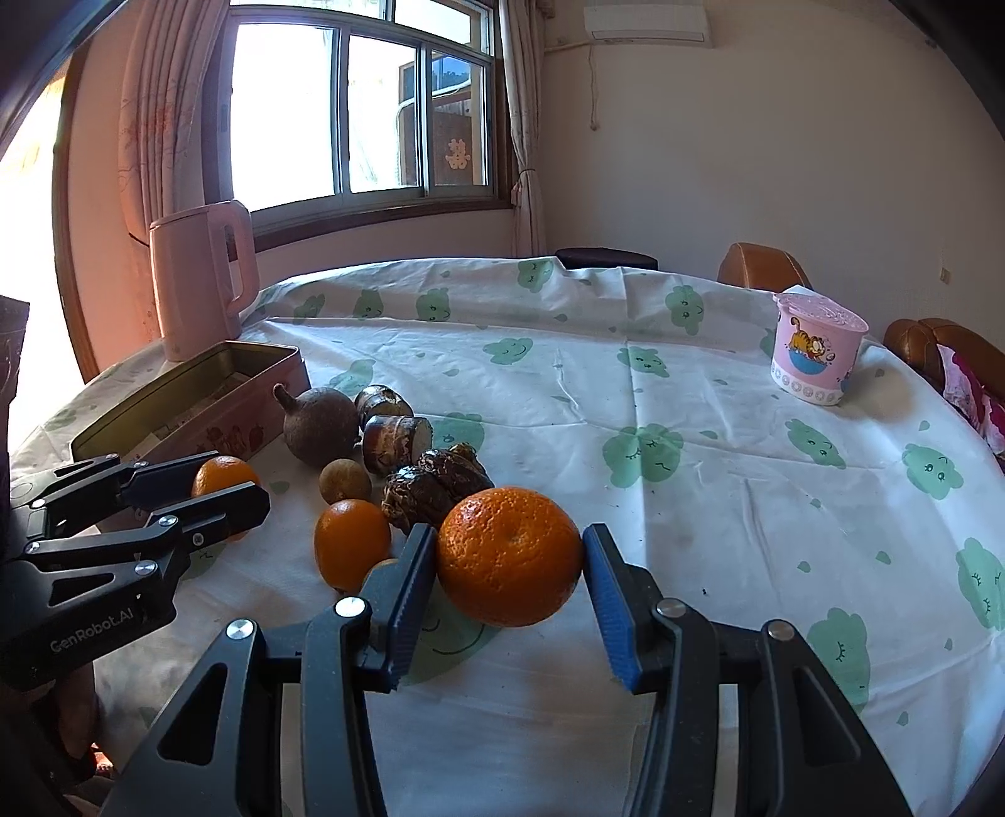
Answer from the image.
Teleop here, how wide is the small orange fruit at [507, 545] so I can set the jaws in cm? Roughly is fine. Number only.

4

What's nearer the camera in this picture, the small orange fruit at [507, 545] or the pink kettle at [193, 288]?

small orange fruit

